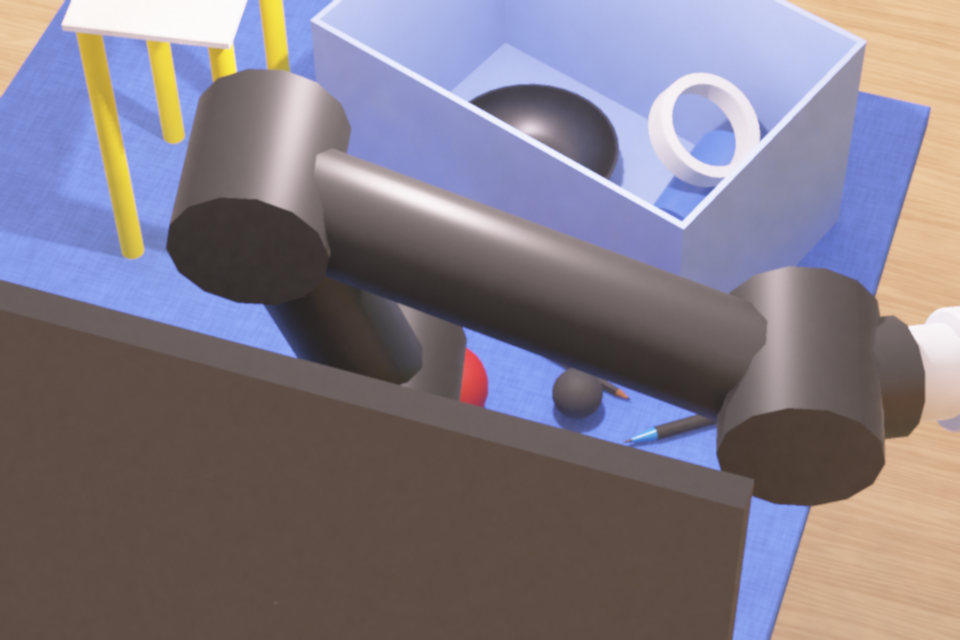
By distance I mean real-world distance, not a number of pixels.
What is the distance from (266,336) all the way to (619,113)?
1.341 feet

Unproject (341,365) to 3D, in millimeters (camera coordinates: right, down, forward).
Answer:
(-98, 32, 1619)

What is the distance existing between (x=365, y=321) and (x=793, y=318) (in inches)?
12.08

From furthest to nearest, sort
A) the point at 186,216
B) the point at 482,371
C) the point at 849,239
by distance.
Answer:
the point at 849,239, the point at 482,371, the point at 186,216

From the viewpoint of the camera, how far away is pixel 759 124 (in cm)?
203.3

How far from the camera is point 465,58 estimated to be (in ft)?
7.060

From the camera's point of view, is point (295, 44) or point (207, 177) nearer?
point (207, 177)

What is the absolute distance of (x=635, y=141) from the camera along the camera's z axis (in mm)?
2116

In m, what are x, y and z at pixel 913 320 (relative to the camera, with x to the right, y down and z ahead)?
(0.566, 0.001, 2.993)

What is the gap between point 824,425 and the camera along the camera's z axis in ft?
4.750

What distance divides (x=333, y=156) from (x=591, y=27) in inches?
25.00

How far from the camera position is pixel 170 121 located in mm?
2104

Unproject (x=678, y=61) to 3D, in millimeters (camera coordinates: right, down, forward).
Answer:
(178, -231, 2050)

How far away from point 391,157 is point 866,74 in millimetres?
1473

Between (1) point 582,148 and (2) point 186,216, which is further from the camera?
(1) point 582,148

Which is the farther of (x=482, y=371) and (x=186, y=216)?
(x=482, y=371)

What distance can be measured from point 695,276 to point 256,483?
1.948 ft

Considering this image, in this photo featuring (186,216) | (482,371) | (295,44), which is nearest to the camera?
(186,216)

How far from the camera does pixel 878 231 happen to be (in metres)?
2.046

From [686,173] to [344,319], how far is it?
0.457 meters

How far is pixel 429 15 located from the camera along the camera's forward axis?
81.01 inches

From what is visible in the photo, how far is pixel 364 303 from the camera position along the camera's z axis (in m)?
1.595

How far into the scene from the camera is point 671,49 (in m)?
2.046
